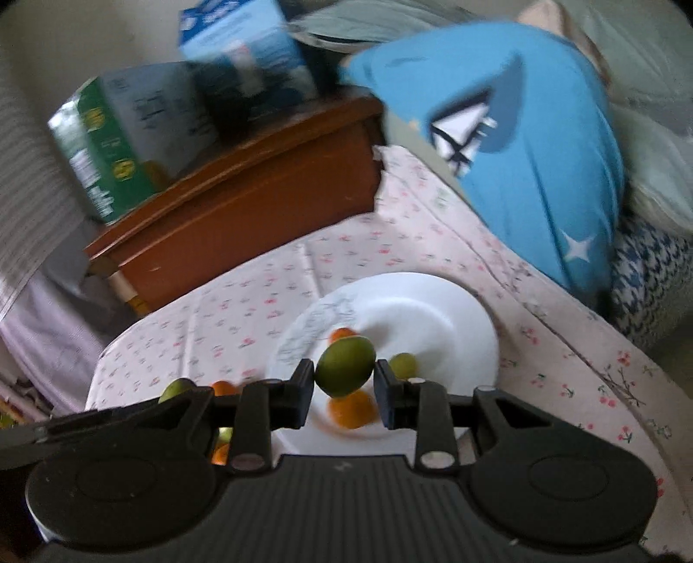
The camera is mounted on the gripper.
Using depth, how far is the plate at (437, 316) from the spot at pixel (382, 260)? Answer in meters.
~0.118 m
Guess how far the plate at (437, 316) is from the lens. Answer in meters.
~0.290 m
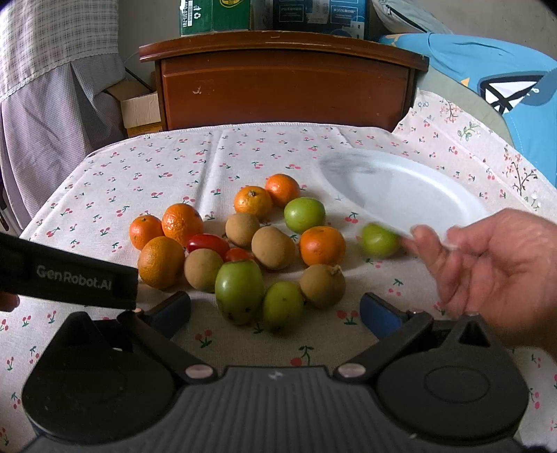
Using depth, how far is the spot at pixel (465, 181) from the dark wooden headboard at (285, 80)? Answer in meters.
~0.319 m
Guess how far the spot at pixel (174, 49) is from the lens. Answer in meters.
~0.311 m
